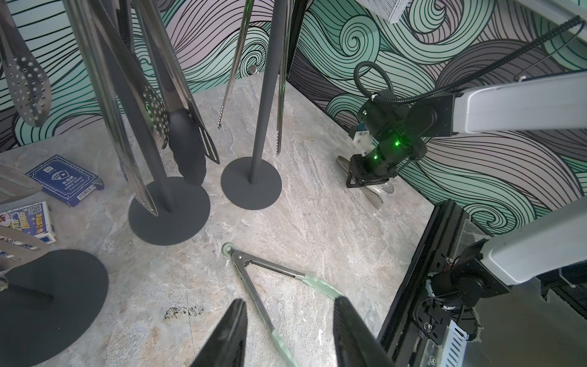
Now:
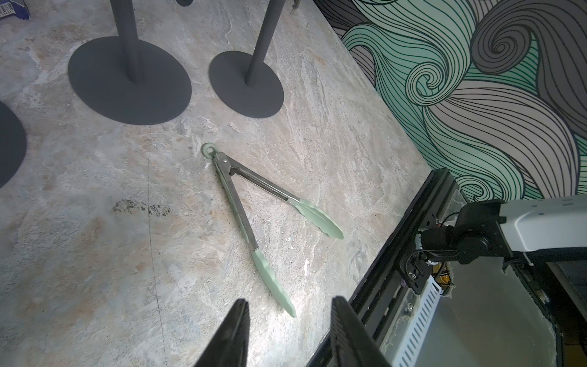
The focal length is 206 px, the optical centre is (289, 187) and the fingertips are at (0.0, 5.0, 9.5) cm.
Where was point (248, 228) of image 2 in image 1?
[264, 313]
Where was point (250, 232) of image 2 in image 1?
[266, 316]
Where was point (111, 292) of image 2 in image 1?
out of view
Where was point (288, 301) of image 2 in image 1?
out of view
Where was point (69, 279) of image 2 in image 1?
out of view
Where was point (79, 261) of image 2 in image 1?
[145, 366]
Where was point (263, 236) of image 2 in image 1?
[279, 315]
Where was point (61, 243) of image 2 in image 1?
[133, 353]
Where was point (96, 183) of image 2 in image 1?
[151, 299]
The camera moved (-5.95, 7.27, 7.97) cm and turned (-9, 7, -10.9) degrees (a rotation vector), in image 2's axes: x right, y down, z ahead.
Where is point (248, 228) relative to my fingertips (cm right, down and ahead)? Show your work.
Match in image 1: (264, 313)
Lens distortion: small, but non-square pixels can throw off triangulation
Estimated depth ~ 27.1 cm
Right of the camera ~ -5.5 cm
Down from the camera ~ 5.1 cm
Offset = (right, down, depth) - fingertips = (-5.5, 5.1, 27.1) - (0.0, 5.0, 9.5) = (-5.5, 0.1, 17.6) cm
Between the fingers? no
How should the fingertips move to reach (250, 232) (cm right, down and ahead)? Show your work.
Match in image 1: (266, 316)
Lens distortion: small, but non-square pixels can throw off triangulation
Estimated depth ~ 27.1 cm
Right of the camera ~ -5.1 cm
Down from the camera ~ 5.6 cm
Offset = (right, down, depth) - fingertips = (-5.1, 5.6, 27.1) - (0.0, 5.0, 9.5) = (-5.1, 0.6, 17.6) cm
Between the fingers? no
